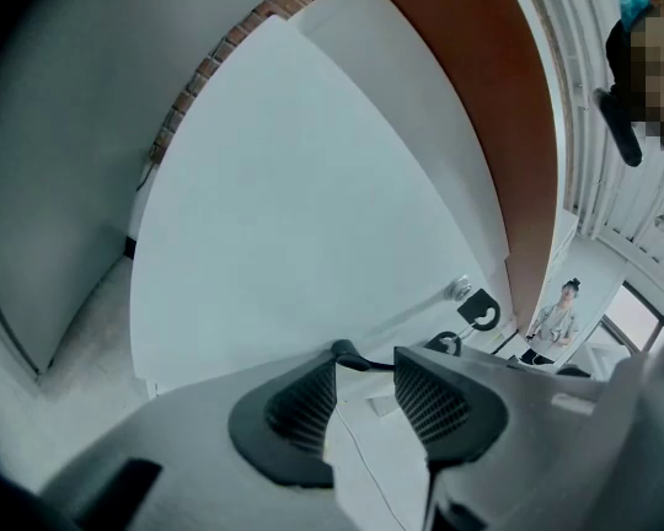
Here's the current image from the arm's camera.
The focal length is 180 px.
Depth of pixel <531, 202> from the viewer? Tell me briefly. It's 3.4 in away.
how far away is pixel <432, 98> from the camera in this shot
Tell me briefly. Maybe 3.0 in.
Any idea how far pixel <376, 413> is from pixel <482, 178>? Tell me briefly. 37.1 in or so.
Camera distance of pixel <482, 178>? Tell me briefly. 4.4 in.
Under 8 in from the camera, pixel <480, 214>? True or false? True.
Depth estimate for pixel <514, 262>, please. Tell me briefly. It's 7.5 in away.
Find how much deeper pixel <376, 413> is than pixel <499, 187> in this image. Tell me briefly. That's about 22.8 in.
